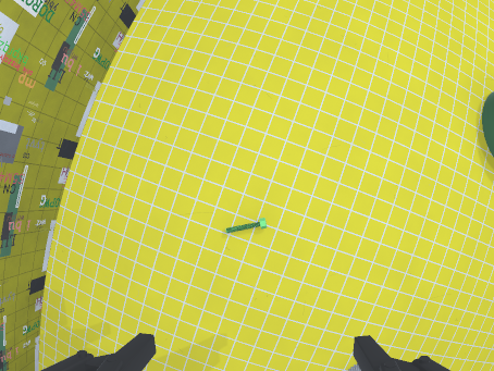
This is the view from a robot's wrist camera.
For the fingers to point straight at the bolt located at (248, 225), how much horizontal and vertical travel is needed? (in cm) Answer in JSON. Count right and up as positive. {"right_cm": -1.0, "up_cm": 5.1}
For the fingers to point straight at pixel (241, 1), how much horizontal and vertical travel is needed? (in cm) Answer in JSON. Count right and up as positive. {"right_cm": -2.1, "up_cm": 26.9}
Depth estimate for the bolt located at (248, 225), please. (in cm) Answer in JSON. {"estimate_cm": 25.0}
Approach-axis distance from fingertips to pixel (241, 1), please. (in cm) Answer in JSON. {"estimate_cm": 12.1}
